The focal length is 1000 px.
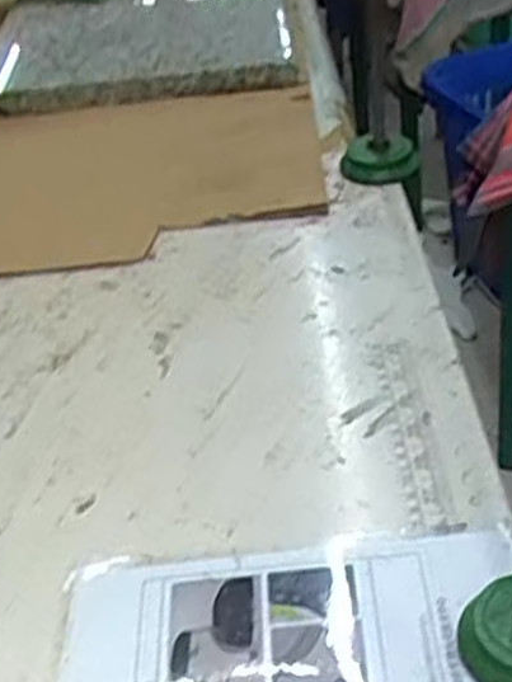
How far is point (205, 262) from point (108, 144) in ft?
0.79

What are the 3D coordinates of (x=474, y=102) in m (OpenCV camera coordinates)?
(0.382, -0.415, 1.744)

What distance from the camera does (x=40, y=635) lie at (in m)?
0.45

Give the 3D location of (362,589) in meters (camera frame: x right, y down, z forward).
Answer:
(0.048, 0.113, 0.442)

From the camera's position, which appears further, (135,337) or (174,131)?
(174,131)

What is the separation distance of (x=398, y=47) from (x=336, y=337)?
1.52 meters

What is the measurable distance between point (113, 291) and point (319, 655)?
33.2 cm

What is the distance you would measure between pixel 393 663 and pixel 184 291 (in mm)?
323

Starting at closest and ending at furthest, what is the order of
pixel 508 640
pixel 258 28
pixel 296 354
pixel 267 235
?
pixel 508 640
pixel 296 354
pixel 267 235
pixel 258 28

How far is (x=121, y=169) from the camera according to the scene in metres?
0.87

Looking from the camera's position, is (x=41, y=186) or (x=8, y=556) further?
(x=41, y=186)

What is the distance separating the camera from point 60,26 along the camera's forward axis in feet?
3.50

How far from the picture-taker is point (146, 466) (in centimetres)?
53.2

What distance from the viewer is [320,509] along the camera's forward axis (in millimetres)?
489

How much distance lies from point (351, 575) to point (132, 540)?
11.2 cm

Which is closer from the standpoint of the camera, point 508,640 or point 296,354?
point 508,640

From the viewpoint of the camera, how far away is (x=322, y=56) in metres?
0.99

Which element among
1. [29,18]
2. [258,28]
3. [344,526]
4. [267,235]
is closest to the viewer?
[344,526]

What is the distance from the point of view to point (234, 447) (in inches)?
21.18

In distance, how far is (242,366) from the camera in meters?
0.59

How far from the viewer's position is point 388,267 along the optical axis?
66.1 centimetres

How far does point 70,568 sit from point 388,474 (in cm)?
16.3

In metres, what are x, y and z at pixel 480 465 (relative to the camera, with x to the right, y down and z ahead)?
(0.115, 0.063, 0.497)
